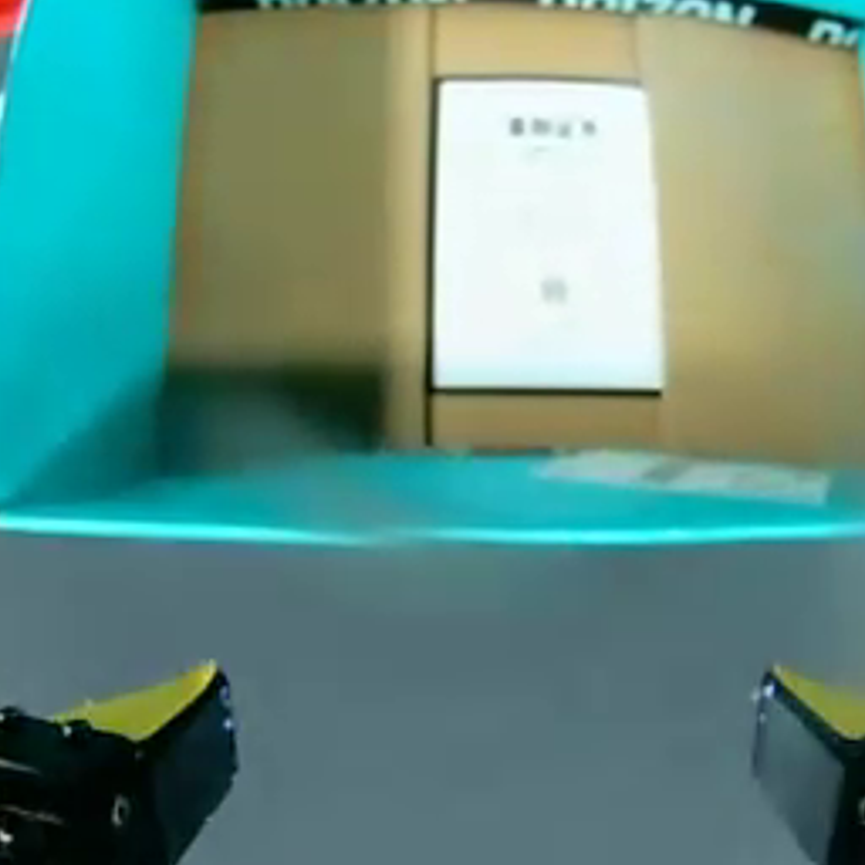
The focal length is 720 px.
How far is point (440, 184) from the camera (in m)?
0.34
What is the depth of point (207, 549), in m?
0.35
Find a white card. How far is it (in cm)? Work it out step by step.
Position in the image: (542, 238)
Opposite edges: (432, 233), (655, 237)
Apparent size = sqrt((655 - 432)^2 + (237 - 233)^2) = 223 px
True size ≈ 11.1 cm
Distance = focal length * true size / apparent size = 720 * 11.1 / 223 = 35.8 cm
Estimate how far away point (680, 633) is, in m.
0.35
